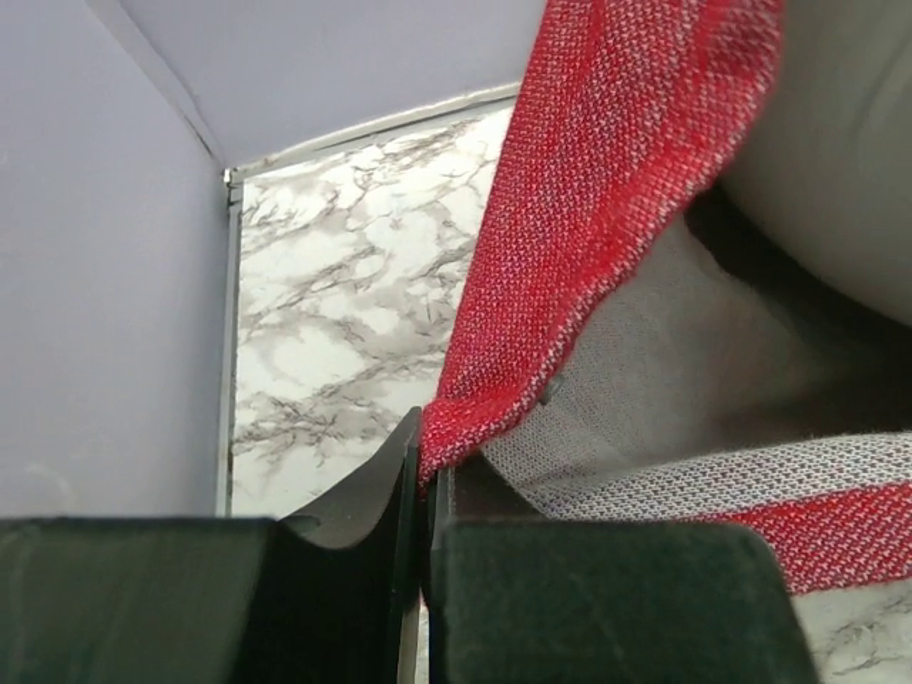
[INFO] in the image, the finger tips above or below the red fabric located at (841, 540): above
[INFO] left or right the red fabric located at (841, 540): right
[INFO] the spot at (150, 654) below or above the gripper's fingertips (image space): below
